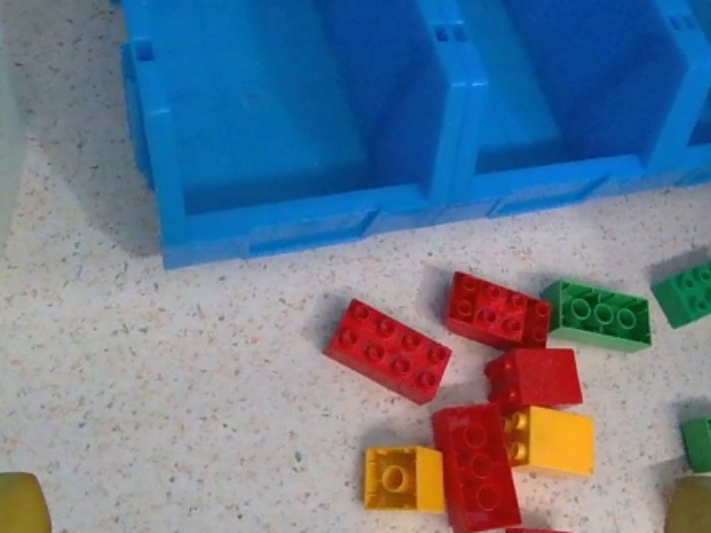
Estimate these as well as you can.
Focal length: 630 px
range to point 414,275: 38cm
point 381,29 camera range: 35cm
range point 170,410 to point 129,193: 13cm
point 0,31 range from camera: 37cm
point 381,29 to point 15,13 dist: 23cm
